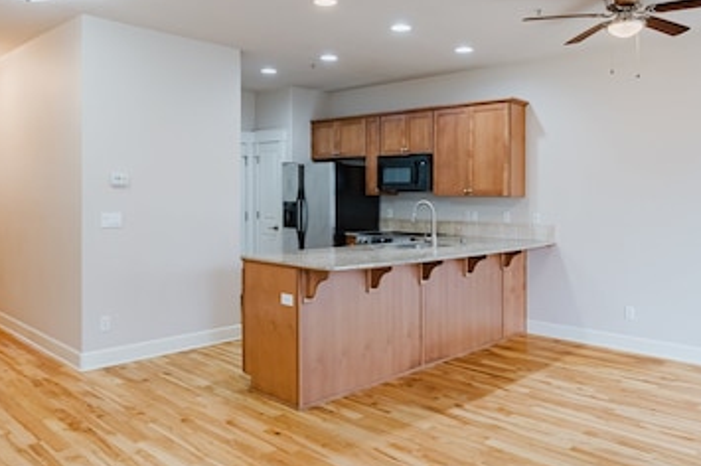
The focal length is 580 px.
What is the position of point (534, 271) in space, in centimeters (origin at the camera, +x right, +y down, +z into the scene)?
(190, 39, 594)

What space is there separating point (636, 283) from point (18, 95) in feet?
20.0

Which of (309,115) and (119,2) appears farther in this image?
(309,115)

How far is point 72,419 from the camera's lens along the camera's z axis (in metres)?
3.74

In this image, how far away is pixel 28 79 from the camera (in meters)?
5.44

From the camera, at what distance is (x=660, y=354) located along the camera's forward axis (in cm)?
513

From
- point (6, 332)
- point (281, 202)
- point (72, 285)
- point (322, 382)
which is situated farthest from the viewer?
point (281, 202)

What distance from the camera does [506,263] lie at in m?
5.73

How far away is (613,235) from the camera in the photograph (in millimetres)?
5407

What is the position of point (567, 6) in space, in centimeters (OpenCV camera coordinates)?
(161, -168, 415)

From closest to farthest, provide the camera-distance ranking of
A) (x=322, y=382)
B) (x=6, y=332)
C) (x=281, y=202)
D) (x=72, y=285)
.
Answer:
(x=322, y=382) → (x=72, y=285) → (x=6, y=332) → (x=281, y=202)

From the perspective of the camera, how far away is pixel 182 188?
5.28 metres

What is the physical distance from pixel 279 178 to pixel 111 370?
3.36 m

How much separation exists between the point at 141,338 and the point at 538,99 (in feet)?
14.5

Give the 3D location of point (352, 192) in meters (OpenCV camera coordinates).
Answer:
(0.03, -0.50, 6.98)

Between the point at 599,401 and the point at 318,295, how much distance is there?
2.07 m

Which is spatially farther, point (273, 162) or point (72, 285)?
point (273, 162)

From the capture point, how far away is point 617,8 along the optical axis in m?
3.68

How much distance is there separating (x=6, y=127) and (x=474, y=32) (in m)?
4.68

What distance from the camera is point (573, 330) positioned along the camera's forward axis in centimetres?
569

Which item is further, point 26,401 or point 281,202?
point 281,202

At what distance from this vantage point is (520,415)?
377 centimetres

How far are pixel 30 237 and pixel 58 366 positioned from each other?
1.30 meters
